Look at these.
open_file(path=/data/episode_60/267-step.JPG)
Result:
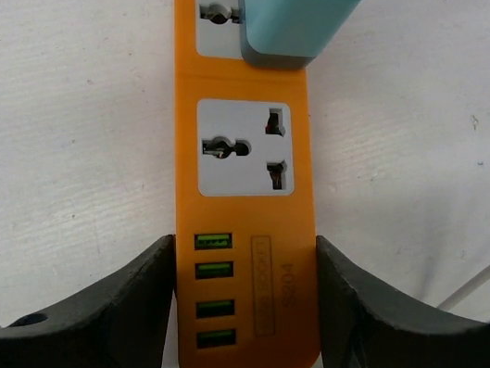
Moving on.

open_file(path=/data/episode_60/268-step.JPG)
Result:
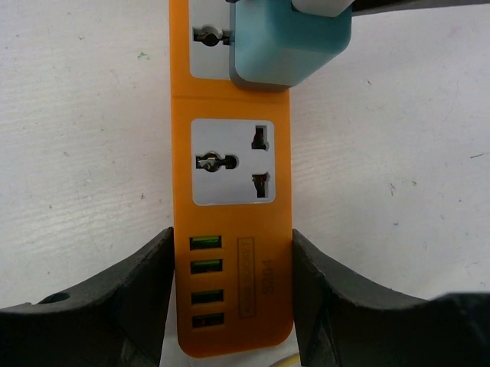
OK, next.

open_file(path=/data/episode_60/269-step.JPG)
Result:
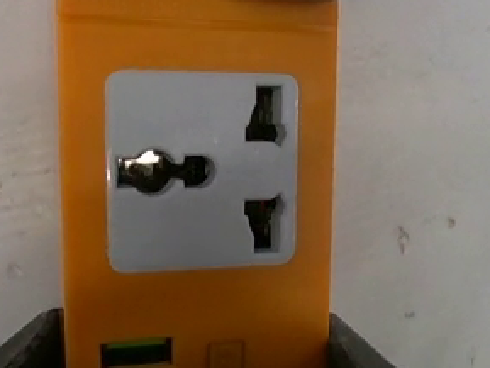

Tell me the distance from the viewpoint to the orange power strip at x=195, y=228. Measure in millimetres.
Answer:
Looking through the camera, the orange power strip at x=195, y=228 is about 113 mm away.
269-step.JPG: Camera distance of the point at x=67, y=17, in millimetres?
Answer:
The distance between the lens and the point at x=67, y=17 is 103 mm.
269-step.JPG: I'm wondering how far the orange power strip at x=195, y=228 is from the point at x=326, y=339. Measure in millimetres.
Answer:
As the crow flies, the point at x=326, y=339 to the orange power strip at x=195, y=228 is 34 mm.
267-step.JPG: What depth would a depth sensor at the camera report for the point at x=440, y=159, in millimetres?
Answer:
Along the camera's viewing axis, the point at x=440, y=159 is 162 mm out.
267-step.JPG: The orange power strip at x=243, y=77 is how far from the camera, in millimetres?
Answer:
The range from the camera to the orange power strip at x=243, y=77 is 127 mm.
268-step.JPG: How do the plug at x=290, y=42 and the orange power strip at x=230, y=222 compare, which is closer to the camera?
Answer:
Weighing the plug at x=290, y=42 against the orange power strip at x=230, y=222 for camera distance, the nearer is the plug.
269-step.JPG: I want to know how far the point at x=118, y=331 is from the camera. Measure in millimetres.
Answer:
Measured from the camera, the point at x=118, y=331 is 111 mm away.
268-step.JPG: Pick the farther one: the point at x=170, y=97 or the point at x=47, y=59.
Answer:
Depth comparison of the point at x=170, y=97 and the point at x=47, y=59: the farther is the point at x=47, y=59.
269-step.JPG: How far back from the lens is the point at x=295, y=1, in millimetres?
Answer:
Relative to the camera, the point at x=295, y=1 sits at a depth of 113 mm.
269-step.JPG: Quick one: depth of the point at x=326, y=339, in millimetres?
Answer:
The camera sees the point at x=326, y=339 at a depth of 125 mm.
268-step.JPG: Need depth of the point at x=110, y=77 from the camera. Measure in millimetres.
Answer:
The range from the camera to the point at x=110, y=77 is 158 mm.
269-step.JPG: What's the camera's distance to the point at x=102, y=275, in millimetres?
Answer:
The point at x=102, y=275 appears at a camera distance of 110 mm.
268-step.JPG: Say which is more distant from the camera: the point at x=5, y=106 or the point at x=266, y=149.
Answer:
As for the point at x=5, y=106 and the point at x=266, y=149, the farther away is the point at x=5, y=106.
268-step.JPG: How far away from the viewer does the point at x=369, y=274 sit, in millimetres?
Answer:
The point at x=369, y=274 is at a depth of 165 mm.
